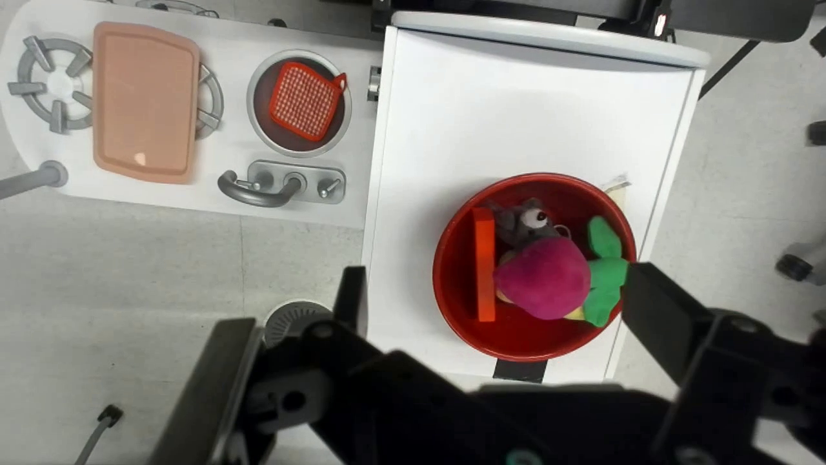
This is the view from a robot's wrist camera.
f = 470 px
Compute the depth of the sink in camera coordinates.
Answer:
I'd say 0.765m.
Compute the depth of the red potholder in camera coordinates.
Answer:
I'd say 0.769m.
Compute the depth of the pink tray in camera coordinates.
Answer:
I'd say 0.723m.
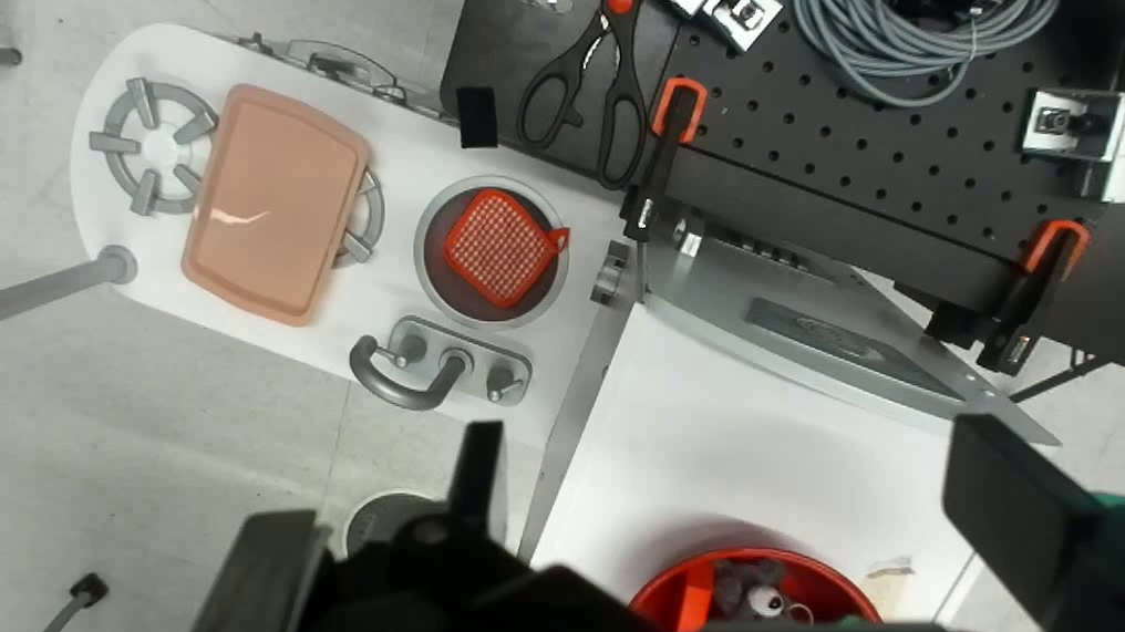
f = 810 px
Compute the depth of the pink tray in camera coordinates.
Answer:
I'd say 0.841m.
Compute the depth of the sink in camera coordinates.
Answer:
I'd say 0.886m.
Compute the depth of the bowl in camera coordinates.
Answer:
I'd say 0.451m.
